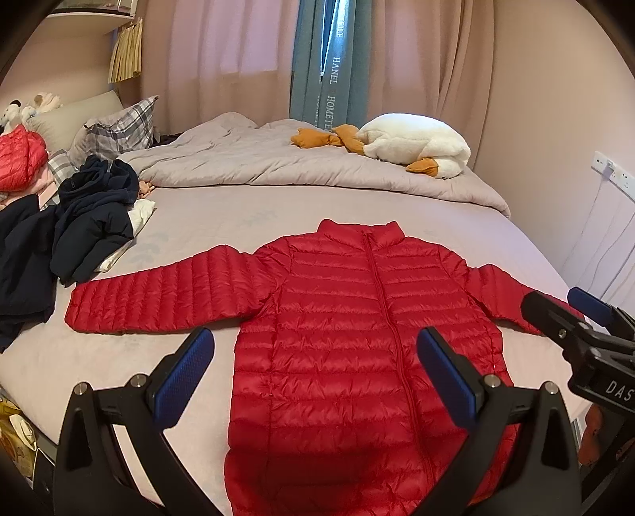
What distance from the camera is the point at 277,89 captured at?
3.679 feet

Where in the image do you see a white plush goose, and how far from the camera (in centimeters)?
(412, 142), 78.5 centimeters

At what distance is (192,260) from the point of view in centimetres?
39.4

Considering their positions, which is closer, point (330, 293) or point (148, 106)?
point (330, 293)

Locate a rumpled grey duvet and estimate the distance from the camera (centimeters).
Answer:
(278,162), 75.5 centimeters

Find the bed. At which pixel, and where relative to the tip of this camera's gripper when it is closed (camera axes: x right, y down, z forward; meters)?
[222, 222], offset (-0.237, -0.128, 0.438)

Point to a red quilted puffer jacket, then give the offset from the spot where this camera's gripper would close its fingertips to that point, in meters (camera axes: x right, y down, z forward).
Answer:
(349, 330), offset (0.044, 0.062, 0.194)

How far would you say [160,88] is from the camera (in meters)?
0.985

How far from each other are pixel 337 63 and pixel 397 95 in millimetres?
401

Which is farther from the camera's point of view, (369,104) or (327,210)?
(369,104)

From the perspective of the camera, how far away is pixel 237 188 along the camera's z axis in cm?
72.8

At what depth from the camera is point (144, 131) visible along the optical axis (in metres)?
0.869

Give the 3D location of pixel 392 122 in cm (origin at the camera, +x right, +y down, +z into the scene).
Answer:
(29.0, -53.5, 81.3)

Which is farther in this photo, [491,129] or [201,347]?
[491,129]

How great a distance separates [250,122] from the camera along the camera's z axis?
1236 millimetres

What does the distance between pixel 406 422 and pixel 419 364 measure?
0.086m

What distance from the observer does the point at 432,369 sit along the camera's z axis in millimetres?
89

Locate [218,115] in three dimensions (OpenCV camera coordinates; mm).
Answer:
(-593, -862, 1186)

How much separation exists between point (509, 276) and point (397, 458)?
1.479ft

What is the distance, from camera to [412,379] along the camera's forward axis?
0.263 m

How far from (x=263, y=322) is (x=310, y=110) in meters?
1.321
